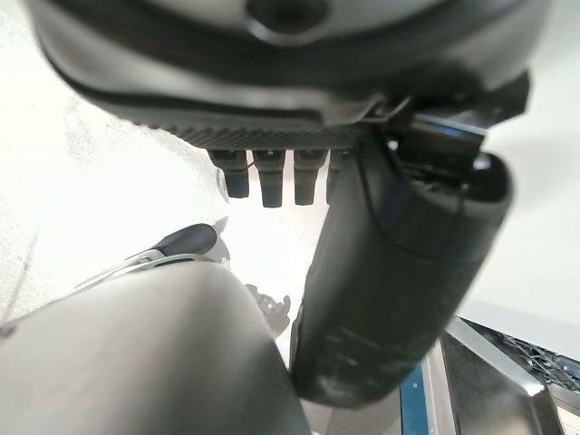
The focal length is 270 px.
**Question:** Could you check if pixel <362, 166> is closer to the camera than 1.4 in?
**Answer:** No

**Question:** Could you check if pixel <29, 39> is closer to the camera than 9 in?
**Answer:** No

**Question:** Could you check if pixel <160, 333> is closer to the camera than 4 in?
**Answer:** Yes

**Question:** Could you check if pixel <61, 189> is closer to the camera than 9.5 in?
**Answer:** No

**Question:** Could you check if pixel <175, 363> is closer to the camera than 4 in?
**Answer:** Yes

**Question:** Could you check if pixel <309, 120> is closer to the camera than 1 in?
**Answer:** No

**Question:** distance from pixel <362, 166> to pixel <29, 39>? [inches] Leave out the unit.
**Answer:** 30.8

